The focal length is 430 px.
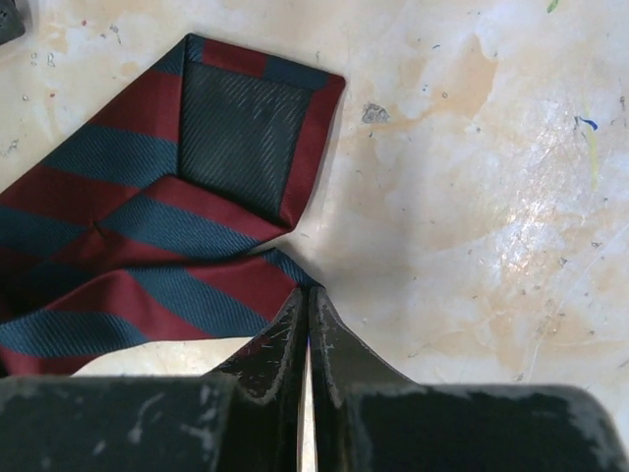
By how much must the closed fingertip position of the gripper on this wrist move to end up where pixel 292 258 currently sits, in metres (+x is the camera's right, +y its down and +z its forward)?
(-0.006, -0.014, 0.001)

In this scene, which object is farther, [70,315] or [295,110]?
[70,315]

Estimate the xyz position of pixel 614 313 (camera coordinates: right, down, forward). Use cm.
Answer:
(9.3, 2.4, 12.9)

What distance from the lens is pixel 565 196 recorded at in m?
0.12

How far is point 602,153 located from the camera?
11.6cm

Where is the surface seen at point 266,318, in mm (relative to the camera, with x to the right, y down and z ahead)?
(-17, 30, 153)

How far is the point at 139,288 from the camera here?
158 millimetres

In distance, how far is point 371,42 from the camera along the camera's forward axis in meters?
0.12

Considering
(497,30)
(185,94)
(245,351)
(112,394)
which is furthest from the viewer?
(185,94)

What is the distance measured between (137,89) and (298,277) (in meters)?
0.08

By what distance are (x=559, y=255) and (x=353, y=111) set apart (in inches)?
3.01

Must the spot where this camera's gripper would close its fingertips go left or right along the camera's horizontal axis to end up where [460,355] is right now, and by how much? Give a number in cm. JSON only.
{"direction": "right", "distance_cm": 5.2}

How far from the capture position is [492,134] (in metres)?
0.12

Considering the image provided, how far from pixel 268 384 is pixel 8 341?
131 mm

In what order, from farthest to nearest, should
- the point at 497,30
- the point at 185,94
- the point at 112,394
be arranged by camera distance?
the point at 185,94, the point at 497,30, the point at 112,394

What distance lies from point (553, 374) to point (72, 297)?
0.17 metres

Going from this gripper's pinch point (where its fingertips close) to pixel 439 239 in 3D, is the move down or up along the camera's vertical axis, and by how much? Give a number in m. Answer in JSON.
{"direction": "up", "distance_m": 0.020}

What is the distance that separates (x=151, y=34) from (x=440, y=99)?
0.09m

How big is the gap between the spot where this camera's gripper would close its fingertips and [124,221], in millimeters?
73

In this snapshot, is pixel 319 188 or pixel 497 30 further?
pixel 319 188

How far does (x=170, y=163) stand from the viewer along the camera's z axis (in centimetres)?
14.5

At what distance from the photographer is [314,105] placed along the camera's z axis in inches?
5.07

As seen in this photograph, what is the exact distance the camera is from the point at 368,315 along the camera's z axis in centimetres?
15.0

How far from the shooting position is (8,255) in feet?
0.57

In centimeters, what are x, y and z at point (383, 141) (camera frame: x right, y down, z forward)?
(2.1, -2.9, 13.0)

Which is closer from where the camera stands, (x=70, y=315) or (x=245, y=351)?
(x=245, y=351)

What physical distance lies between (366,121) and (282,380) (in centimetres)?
8.4
